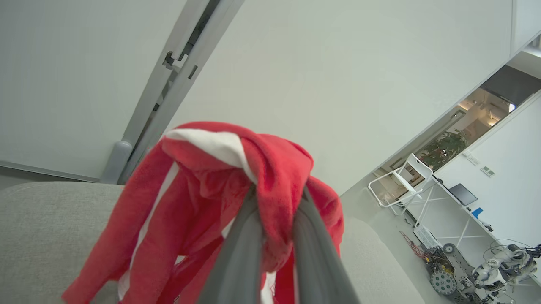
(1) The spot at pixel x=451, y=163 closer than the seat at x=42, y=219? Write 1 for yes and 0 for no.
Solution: 0
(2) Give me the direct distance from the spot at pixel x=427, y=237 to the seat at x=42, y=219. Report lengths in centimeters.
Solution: The estimated distance from the seat at x=42, y=219 to the spot at pixel x=427, y=237 is 378.8 cm.
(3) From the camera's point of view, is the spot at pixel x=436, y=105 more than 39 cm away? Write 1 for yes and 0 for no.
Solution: 1
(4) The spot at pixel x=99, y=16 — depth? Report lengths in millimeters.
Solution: The spot at pixel x=99, y=16 appears at a camera distance of 345 mm.
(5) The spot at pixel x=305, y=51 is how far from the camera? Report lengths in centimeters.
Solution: In this image, the depth of the spot at pixel x=305, y=51 is roughly 50.9 cm.
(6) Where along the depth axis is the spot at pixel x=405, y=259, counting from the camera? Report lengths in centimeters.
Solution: The spot at pixel x=405, y=259 is at a depth of 221.9 cm.
